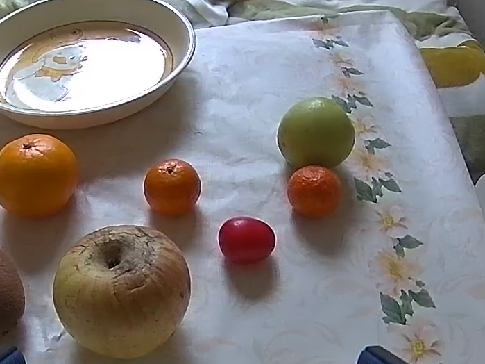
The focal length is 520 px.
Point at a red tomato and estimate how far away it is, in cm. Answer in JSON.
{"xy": [247, 239], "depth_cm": 31.1}
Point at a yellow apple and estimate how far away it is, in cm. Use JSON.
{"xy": [120, 292], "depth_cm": 24.1}
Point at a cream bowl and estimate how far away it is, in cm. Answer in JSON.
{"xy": [82, 59], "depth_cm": 44.9}
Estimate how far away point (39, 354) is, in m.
0.282
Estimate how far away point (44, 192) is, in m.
0.320
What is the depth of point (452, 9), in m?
0.878
